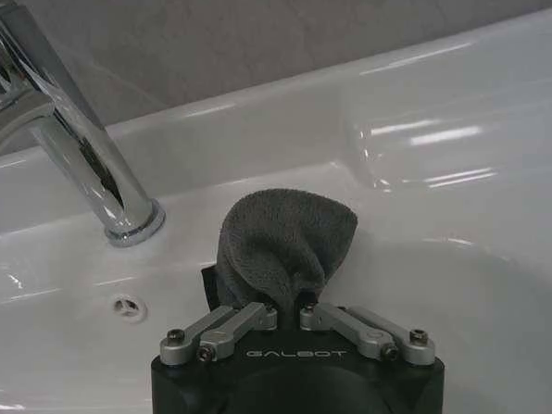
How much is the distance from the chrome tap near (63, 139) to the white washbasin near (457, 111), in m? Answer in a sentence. Going straight from the chrome tap near (63, 139) to the white washbasin near (457, 111) covers 0.272 meters.
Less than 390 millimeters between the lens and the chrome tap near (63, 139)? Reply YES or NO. YES
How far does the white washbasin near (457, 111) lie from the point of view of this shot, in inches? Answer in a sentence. From where the picture was taken, the white washbasin near (457, 111) is about 10.5 inches away.
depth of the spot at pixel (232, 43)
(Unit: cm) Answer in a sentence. Measured from the camera, the spot at pixel (232, 43) is 27.1 centimeters away.
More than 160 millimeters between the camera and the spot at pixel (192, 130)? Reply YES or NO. YES
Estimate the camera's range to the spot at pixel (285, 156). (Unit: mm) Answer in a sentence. The range from the camera to the spot at pixel (285, 156) is 302 millimeters.
